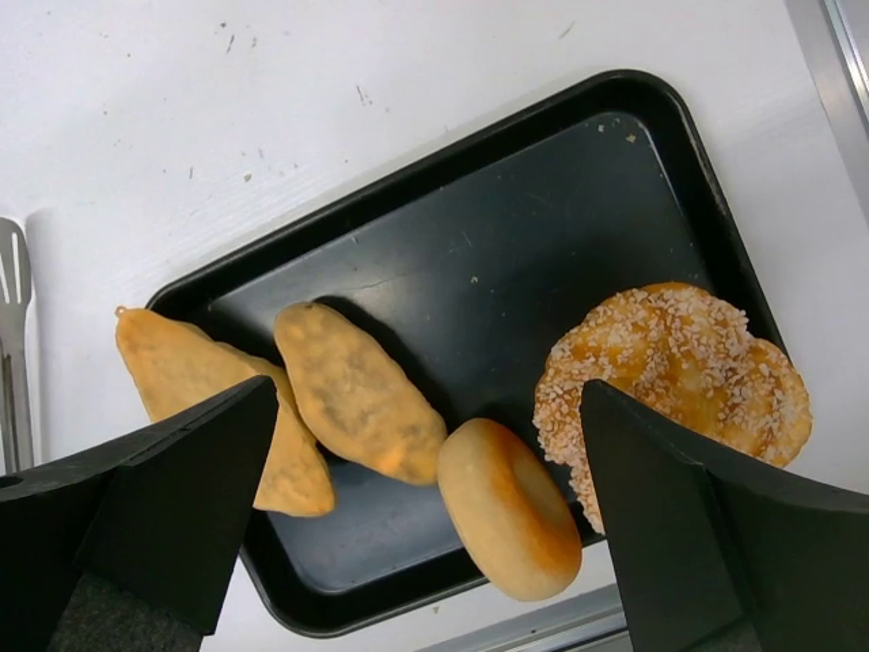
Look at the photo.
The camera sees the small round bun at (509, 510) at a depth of 10.2 in.
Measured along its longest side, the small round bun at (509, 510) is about 3.8 in.
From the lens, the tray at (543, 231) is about 12.3 in away.
